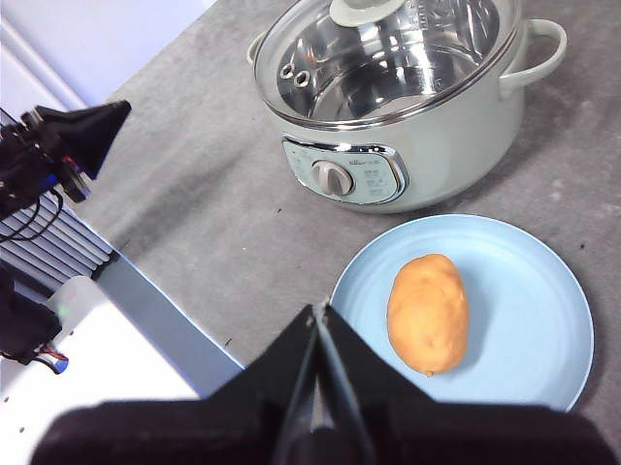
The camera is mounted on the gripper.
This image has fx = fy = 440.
[request] Would a ruler show the smooth oval potato as wider than 3.7 centimeters? Yes or no?
[reply] yes
[request] So how far away from us is the smooth oval potato in this picture (cm)? Just the number.
[reply] 31.9
[request] Say the depth of the lid located at (326, 75). Measure in cm. Just the number.
[reply] 47.0
[request] What does the smooth oval potato measure lengthwise (cm)? Just the number.
[reply] 9.1
